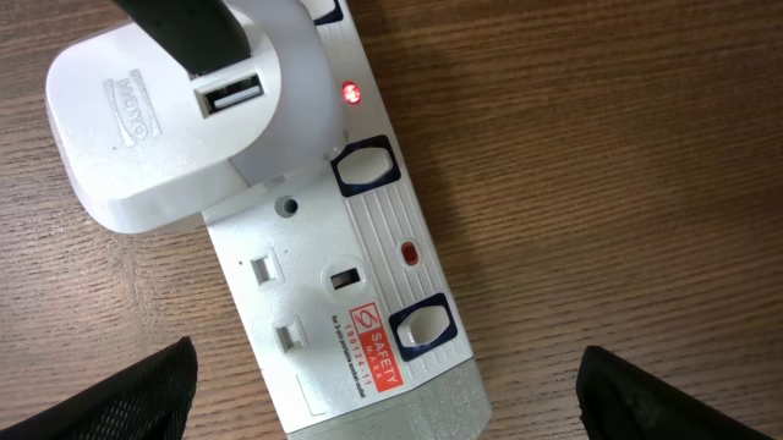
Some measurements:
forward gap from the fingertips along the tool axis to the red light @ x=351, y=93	5 centimetres
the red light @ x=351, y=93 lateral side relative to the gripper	left
